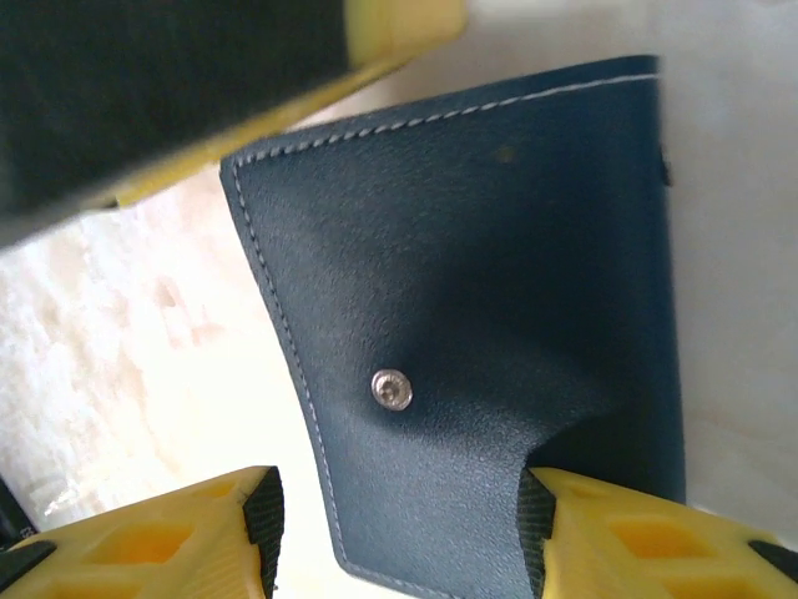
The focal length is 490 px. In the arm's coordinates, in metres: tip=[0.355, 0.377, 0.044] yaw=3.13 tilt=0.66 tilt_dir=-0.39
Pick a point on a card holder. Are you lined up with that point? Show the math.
Card holder: at (498, 248)
Going straight down, the gripper lands at: (436, 462)
Error right in the picture: about 0.012 m
Error up in the picture: about 0.045 m
Picture right, in the arm's axes = (cos(yaw), sin(yaw)) = (cos(3.13), sin(3.13)) = (-1.000, 0.012)
Picture up, in the arm's axes = (-sin(yaw), cos(yaw)) = (-0.012, -1.000)
Move = error right * picture right + error up * picture up = 0.012 * (-1.000, 0.012) + 0.045 * (-0.012, -1.000) = (-0.013, -0.045) m
Target = tip + move = (0.355, 0.377) + (-0.013, -0.045) = (0.342, 0.332) m
Distance to move = sqrt((-0.013)^2 + (-0.045)^2) = 0.047 m
Lined up (within 0.02 m)? 0.047 >= 0.02, so no
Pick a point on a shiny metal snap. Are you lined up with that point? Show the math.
Shiny metal snap: at (393, 389)
Going straight down, the gripper lands at: (436, 462)
Error right in the picture: about -0.009 m
Error up in the picture: about 0.015 m
Picture right, in the arm's axes = (cos(yaw), sin(yaw)) = (cos(3.13), sin(3.13)) = (-1.000, 0.012)
Picture up, in the arm's axes = (-sin(yaw), cos(yaw)) = (-0.012, -1.000)
Move = error right * picture right + error up * picture up = -0.009 * (-1.000, 0.012) + 0.015 * (-0.012, -1.000) = (0.009, -0.015) m
Target = tip + move = (0.355, 0.377) + (0.009, -0.015) = (0.364, 0.362) m
Distance to move = sqrt(0.009^2 + (-0.015)^2) = 0.017 m
Lined up (within 0.02 m)? 0.017 < 0.02, so yes
